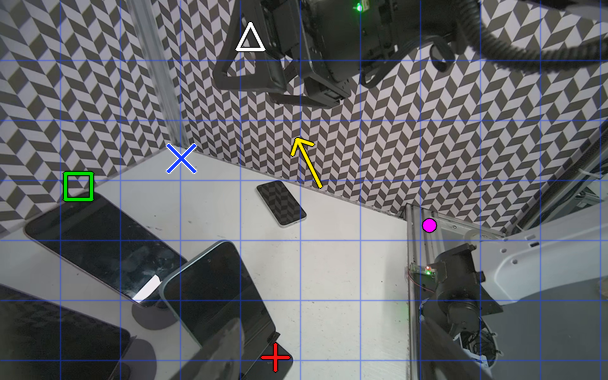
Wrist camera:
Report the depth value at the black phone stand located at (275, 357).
29.9 cm
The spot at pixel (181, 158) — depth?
58.5 cm
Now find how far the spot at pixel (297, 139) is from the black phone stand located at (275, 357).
47.3 cm
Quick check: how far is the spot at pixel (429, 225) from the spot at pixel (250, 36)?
54.2 cm
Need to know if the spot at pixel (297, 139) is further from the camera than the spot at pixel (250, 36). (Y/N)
Y
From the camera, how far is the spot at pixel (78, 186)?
46.1 cm
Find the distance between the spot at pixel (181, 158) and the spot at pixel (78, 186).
20.4 cm
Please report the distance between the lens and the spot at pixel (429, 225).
55.9 cm
